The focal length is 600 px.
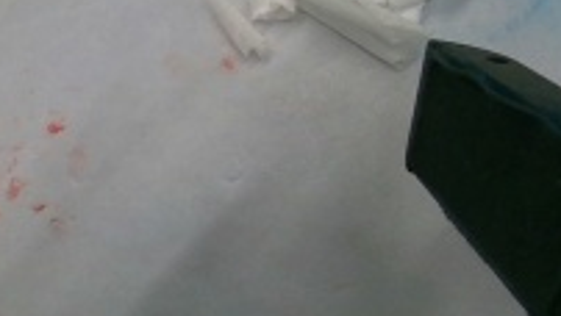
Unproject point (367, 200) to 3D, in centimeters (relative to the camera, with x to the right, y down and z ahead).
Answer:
(1.6, 0.8, 12.5)

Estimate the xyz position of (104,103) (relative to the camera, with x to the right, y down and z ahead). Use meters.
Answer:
(-0.044, -0.013, 0.144)

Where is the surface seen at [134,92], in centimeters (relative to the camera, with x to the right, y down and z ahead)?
(-3.6, -1.6, 14.4)

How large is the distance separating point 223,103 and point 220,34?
0.020 metres

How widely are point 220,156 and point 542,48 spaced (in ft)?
0.228

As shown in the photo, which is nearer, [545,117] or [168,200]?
[545,117]

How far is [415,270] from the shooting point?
0.387 ft

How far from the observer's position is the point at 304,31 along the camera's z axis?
0.475ft

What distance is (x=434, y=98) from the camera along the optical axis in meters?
0.101

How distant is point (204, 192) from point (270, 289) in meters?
0.025

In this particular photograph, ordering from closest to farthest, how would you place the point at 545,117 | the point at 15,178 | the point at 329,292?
the point at 545,117, the point at 329,292, the point at 15,178

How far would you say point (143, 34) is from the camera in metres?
0.152

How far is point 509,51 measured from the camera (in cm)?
13.5

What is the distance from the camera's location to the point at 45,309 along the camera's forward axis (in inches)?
4.85

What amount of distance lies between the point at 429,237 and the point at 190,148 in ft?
0.171

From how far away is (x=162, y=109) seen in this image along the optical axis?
141mm

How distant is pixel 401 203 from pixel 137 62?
0.071 m

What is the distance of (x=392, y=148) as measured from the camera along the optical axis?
129mm

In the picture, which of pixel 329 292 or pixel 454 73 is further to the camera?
pixel 329 292

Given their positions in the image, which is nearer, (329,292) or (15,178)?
(329,292)

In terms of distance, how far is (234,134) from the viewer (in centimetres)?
13.5

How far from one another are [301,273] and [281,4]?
0.065 m

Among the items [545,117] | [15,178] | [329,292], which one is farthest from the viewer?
[15,178]
